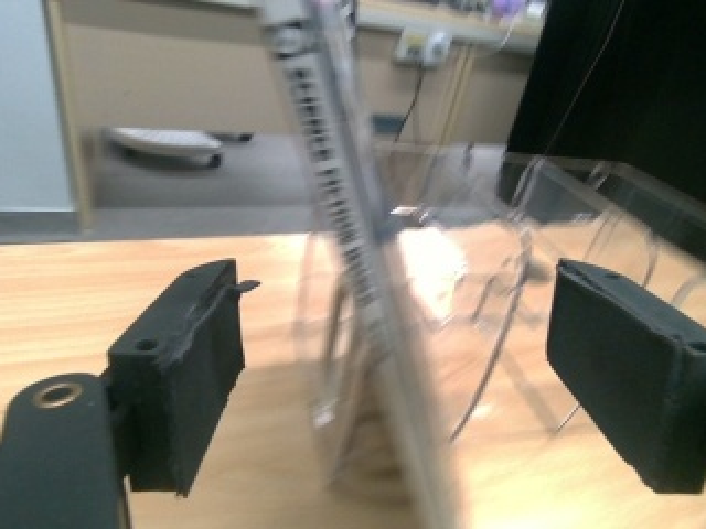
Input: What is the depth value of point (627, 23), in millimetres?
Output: 1299 millimetres
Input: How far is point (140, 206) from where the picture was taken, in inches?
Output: 61.9 inches
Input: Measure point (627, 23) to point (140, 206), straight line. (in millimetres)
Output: 1545 millimetres
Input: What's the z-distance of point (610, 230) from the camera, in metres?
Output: 0.299 metres
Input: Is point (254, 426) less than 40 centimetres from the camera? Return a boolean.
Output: true
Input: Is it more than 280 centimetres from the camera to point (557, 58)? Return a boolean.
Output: false
